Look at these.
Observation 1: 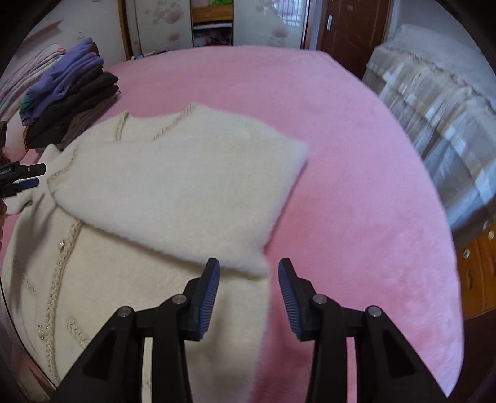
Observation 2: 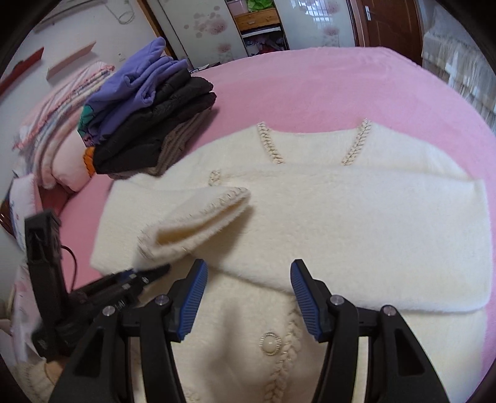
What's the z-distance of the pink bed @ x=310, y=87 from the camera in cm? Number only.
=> 40.5
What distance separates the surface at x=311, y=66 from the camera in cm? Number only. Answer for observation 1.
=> 58.7
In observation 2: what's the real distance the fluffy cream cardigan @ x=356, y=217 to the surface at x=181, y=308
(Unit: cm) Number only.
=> 18.0
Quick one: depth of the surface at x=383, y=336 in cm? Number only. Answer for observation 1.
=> 5.0
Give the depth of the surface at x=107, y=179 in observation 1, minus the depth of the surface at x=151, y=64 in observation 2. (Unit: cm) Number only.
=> -7.3
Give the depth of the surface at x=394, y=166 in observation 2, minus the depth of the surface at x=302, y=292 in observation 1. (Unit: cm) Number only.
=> 10.8
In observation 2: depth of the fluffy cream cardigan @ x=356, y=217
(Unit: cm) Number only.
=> 17.5
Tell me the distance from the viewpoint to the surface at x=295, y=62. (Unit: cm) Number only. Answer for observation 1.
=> 59.9
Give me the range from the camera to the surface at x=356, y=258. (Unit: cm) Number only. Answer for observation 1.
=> 17.3
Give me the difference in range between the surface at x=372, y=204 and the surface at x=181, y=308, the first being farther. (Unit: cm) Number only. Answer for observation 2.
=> 10.7
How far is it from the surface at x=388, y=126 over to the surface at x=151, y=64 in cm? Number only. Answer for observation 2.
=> 51.1
